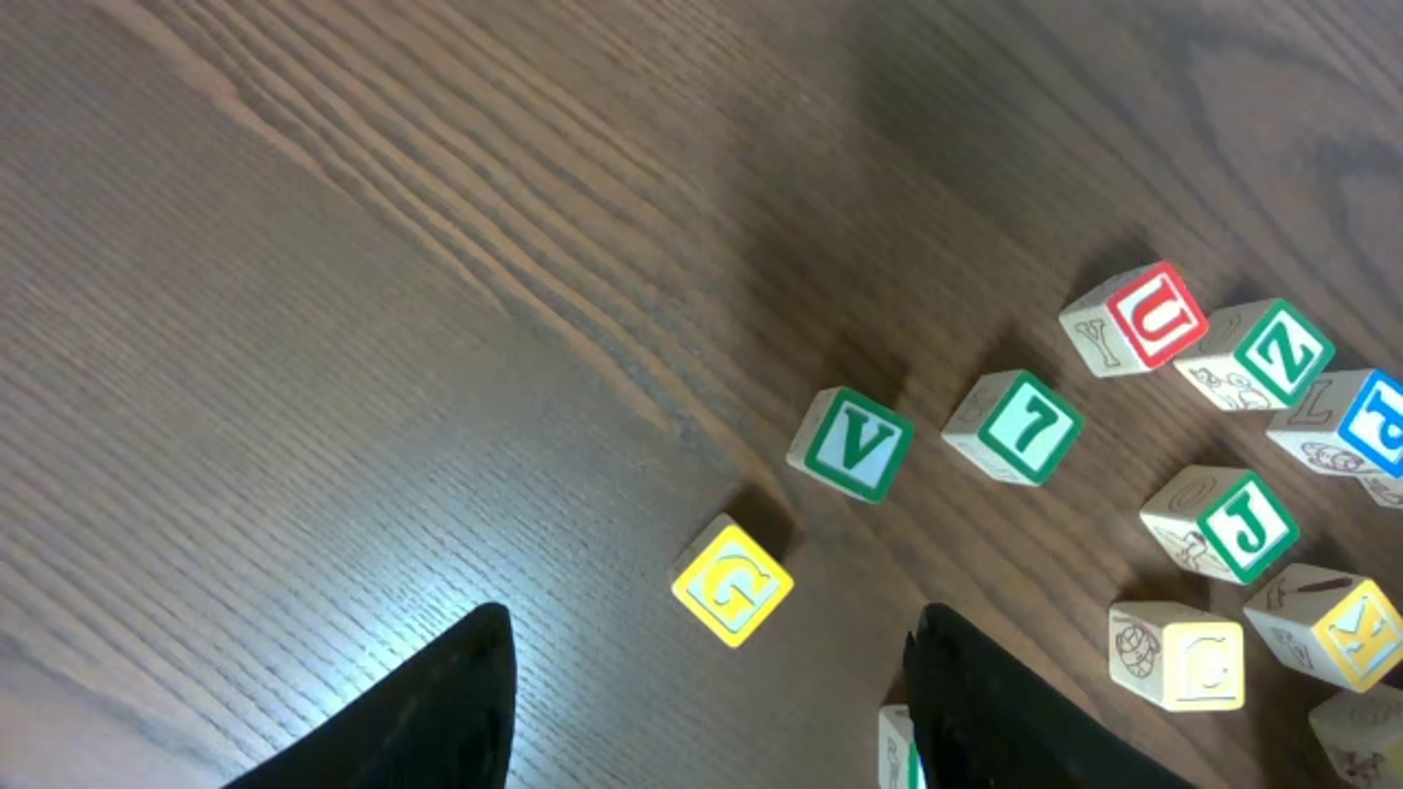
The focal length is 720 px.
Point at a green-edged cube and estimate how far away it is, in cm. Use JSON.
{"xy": [1016, 426], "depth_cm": 24.3}
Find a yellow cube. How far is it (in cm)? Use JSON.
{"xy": [733, 584], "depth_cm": 23.2}
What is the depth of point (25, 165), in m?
0.248
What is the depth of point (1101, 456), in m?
0.276
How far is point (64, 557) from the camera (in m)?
0.243
